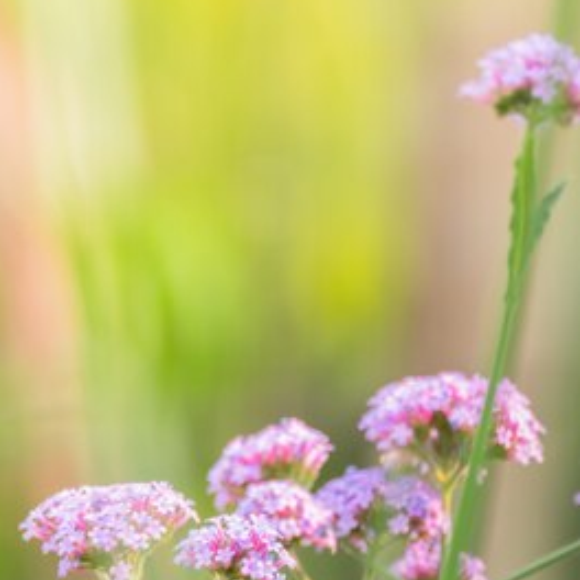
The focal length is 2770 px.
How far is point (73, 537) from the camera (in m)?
0.457
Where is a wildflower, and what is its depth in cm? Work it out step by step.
Location: (449, 420)
Endpoints: (363, 416), (543, 429)
Span in pixels = sqrt((543 - 363)**2 + (429 - 416)**2) = 180 px
Physical span ~ 3.1 cm
Depth = focal length * physical span / span in pixels = 2770 * 3.1 / 180 = 47.7 cm
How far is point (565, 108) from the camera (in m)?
0.472
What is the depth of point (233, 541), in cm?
45.5
